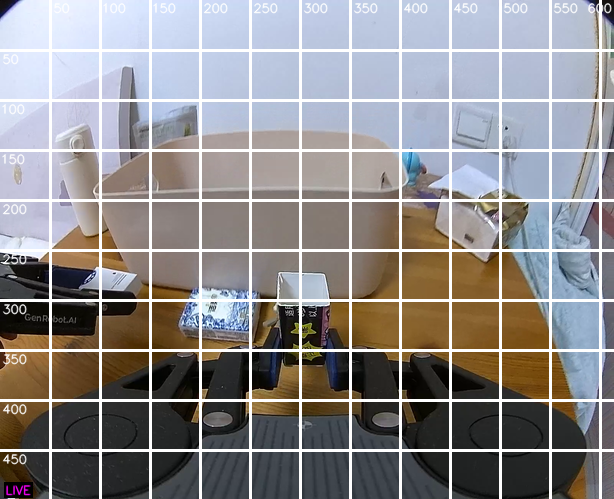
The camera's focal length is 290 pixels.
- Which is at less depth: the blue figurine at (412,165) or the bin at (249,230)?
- the bin
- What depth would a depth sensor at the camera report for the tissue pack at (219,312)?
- roughly 22.8 centimeters
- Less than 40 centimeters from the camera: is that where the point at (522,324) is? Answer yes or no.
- yes
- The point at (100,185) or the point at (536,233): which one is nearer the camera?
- the point at (100,185)
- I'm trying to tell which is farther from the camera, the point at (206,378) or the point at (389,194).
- the point at (389,194)
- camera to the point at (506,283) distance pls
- roughly 29.1 centimeters
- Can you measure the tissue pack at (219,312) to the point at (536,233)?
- roughly 53.4 centimeters
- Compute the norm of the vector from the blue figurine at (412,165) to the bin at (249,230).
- roughly 39.8 centimeters
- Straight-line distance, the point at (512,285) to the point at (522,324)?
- roughly 6.7 centimeters
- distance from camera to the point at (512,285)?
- roughly 28.7 centimeters
